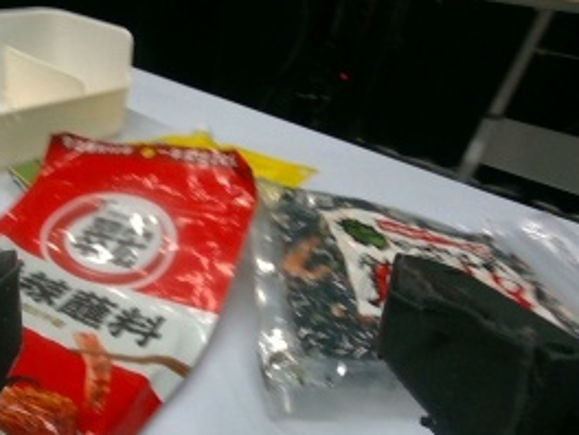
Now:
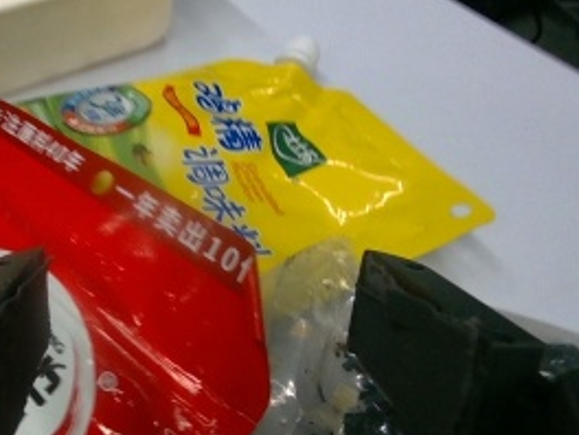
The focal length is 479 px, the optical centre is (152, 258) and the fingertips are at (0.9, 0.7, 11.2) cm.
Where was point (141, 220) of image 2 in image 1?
[176, 160]
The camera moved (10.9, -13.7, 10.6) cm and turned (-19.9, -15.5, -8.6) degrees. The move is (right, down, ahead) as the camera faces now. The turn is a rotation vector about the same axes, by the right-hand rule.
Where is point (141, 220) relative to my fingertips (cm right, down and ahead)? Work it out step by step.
Match in image 1: (176, 160)
Lens distortion: small
With the camera's turn undone = (176, 160) rotated by (19.9, 15.5, 8.6) degrees = (359, -31)
Shift in y = -31 − 220 = -251 px
Pixels from centre = -31 − 258 = -289 px
Depth = (focal length × move down − pixels from centre × move ahead) / shift = (479 × (-13.7) − (-289) × 10.6) / (-251) = (-6562.3 − (-3063.4)) / (-251) = -3498.9 / (-251) = 13.9 cm
Right of the camera = (x − centre x) × depth / focal length = (141 − 152) × 13.9 / 479 = -0.3 cm
Down from the camera = (y − centre y) × depth / focal length = (220 − 258) × 13.9 / 479 = -1.1 cm
From the fingertips = (right, down, depth) − fingertips = (-0.3, -1.1, 13.9) − (0.9, 0.7, 11.2) = (-1.2, -1.8, 2.7) cm
Between the fingers? no
